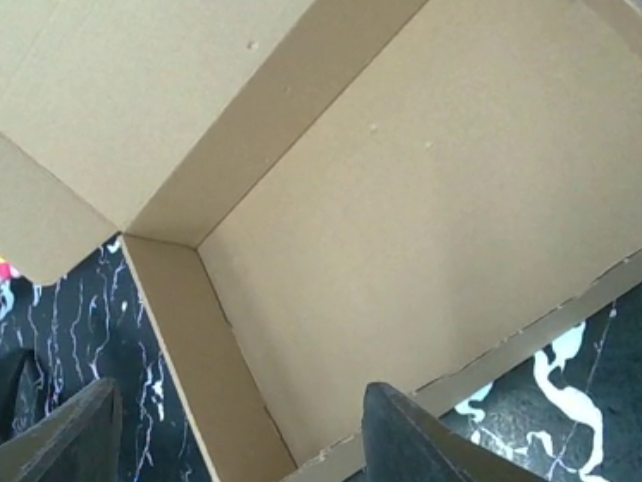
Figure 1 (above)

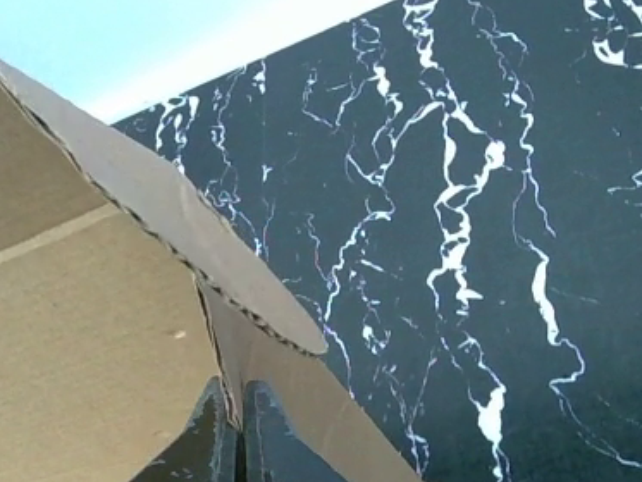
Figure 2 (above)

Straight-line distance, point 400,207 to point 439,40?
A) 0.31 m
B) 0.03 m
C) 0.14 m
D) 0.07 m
C
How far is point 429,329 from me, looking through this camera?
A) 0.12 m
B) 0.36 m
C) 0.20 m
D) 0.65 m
B
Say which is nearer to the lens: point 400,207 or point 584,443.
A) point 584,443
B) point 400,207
A
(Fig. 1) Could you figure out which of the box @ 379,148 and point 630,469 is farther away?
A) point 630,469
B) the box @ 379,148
B
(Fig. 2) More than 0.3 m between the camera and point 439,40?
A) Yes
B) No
A
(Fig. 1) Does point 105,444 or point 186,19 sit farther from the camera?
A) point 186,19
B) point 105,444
A
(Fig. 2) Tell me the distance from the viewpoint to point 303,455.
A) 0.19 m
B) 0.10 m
B
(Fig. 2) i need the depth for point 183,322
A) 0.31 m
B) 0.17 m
B
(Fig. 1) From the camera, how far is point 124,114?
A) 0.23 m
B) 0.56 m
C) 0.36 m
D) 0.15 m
C
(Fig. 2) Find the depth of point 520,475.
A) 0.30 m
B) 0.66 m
A
